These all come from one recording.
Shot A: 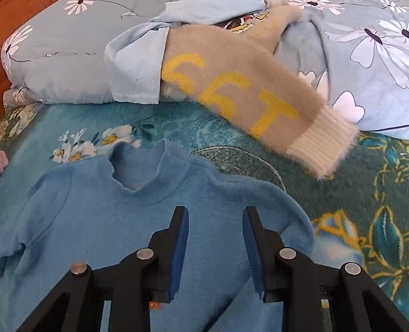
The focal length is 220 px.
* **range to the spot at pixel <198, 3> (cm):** 33.7
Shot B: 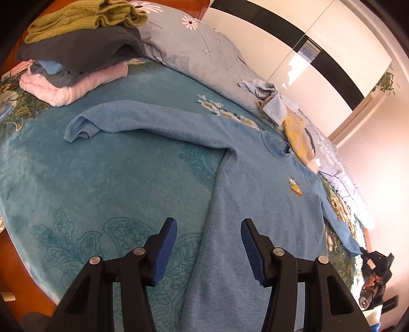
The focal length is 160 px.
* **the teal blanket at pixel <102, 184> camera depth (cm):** 15.7
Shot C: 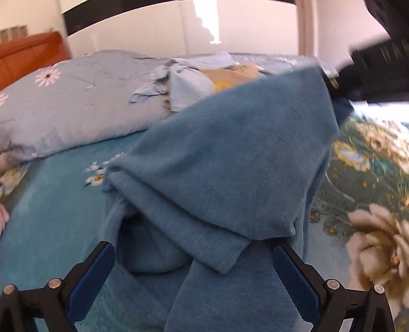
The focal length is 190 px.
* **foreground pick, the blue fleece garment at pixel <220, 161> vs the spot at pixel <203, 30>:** blue fleece garment at pixel <220, 161>
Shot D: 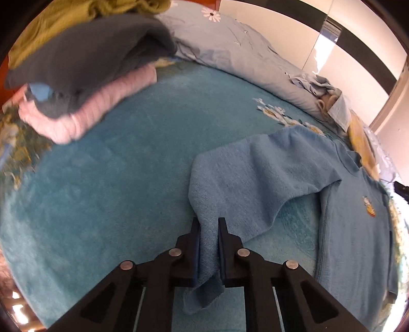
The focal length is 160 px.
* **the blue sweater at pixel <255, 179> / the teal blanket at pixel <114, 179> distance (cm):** 14.7
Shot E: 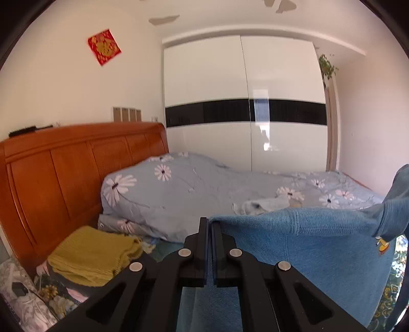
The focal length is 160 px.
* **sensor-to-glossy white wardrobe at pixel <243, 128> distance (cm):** 173.9
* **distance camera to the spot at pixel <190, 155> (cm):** 151.8
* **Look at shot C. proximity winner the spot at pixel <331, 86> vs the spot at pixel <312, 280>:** spot at pixel <312, 280>
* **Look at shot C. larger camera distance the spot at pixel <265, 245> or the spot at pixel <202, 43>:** spot at pixel <202, 43>
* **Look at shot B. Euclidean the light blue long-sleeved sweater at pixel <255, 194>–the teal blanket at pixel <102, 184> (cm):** 23.5
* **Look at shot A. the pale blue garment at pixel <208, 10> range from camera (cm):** 32.8
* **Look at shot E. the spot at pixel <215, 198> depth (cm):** 105.7
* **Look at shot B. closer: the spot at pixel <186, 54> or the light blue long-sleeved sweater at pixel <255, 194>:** light blue long-sleeved sweater at pixel <255, 194>
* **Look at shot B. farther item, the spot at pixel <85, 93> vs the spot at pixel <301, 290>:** spot at pixel <85, 93>
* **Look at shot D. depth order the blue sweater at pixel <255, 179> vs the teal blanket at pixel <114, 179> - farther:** blue sweater
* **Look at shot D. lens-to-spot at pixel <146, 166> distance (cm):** 15.7
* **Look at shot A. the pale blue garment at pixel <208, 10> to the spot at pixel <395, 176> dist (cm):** 39.2
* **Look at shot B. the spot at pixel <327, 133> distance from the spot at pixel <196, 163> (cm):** 207.3
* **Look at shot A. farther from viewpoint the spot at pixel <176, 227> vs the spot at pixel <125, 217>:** spot at pixel <125, 217>
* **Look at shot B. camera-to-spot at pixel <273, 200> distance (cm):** 28.1
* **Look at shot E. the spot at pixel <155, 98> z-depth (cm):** 162.5
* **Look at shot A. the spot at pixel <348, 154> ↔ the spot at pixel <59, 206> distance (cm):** 39.0
